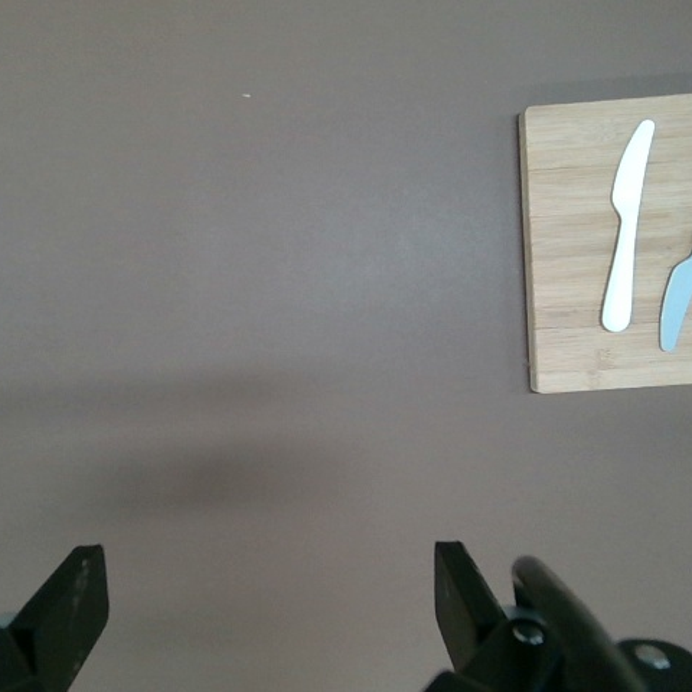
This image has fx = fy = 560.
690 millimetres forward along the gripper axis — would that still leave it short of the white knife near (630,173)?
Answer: no
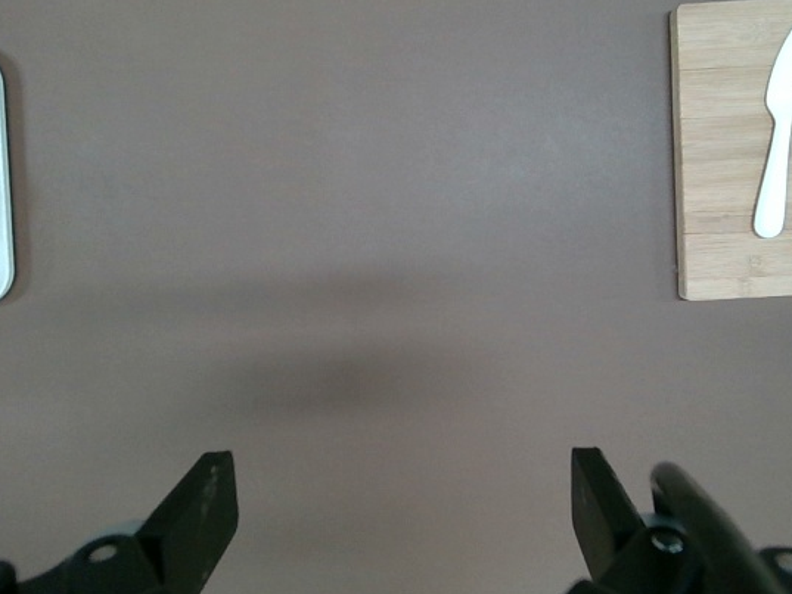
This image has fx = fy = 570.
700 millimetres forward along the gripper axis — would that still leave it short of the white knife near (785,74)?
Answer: no
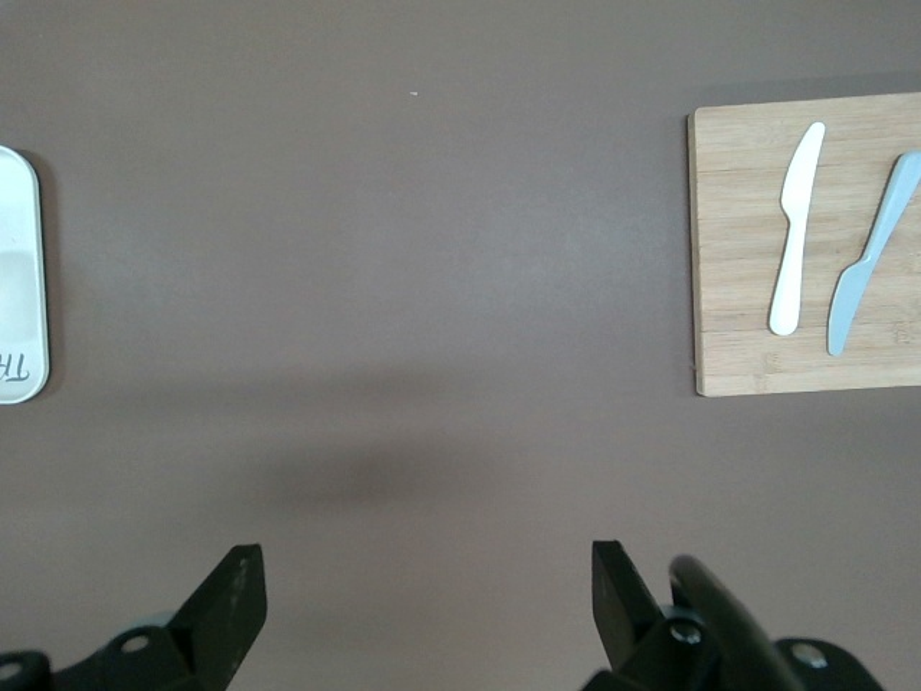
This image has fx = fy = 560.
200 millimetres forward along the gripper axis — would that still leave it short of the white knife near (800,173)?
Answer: yes
